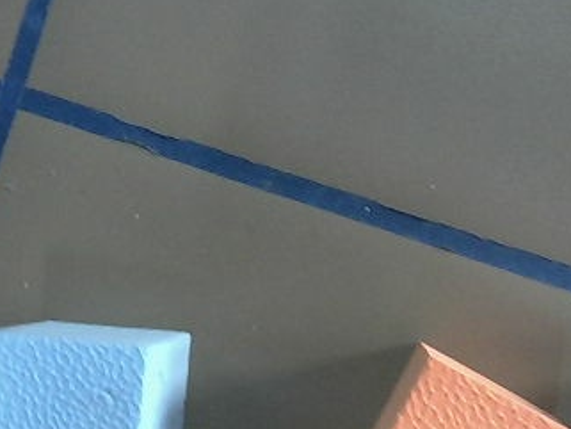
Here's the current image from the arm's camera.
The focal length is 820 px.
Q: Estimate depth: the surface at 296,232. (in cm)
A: The surface at 296,232 sits about 33.4 cm away.
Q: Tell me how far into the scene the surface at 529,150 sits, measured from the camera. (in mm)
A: About 326 mm from the camera.
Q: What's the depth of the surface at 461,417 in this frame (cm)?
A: Somewhere near 26.3 cm.
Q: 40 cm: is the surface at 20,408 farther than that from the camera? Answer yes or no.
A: no
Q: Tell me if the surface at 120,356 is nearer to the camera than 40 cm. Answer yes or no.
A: yes
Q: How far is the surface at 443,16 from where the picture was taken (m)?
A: That's 0.334 m.
